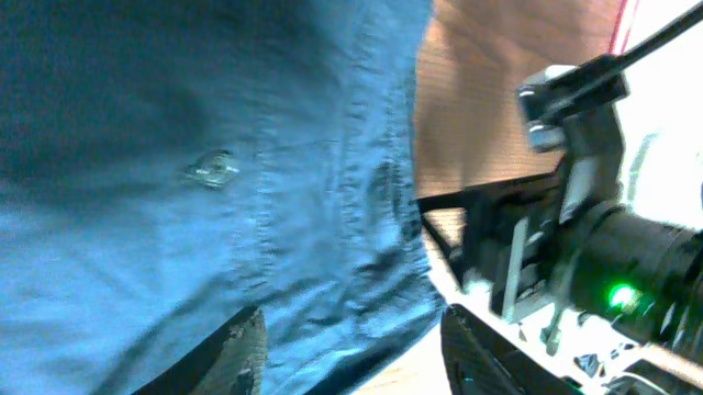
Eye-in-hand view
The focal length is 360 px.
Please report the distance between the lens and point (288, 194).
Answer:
Around 21.1 cm
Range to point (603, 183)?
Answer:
Around 18.5 cm
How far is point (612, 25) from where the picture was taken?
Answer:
Around 35.9 cm
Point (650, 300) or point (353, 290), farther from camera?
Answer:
Point (353, 290)
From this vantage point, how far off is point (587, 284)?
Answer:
Around 16.6 cm
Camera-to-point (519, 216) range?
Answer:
Around 16.9 cm
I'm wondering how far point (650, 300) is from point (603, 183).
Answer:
Around 6.4 cm
